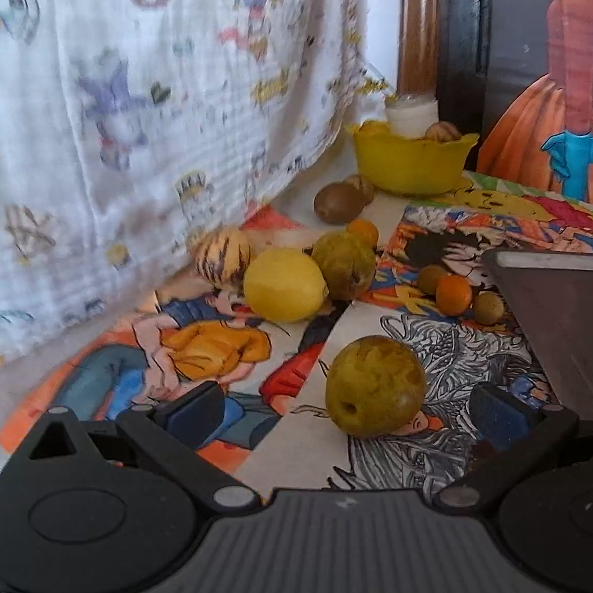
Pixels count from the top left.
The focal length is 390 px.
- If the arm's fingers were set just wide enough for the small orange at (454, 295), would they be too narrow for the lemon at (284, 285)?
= yes
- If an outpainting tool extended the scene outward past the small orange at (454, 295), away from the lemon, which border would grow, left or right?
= right
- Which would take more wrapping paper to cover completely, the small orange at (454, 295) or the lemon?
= the lemon
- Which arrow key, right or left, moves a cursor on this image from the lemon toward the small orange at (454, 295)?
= right
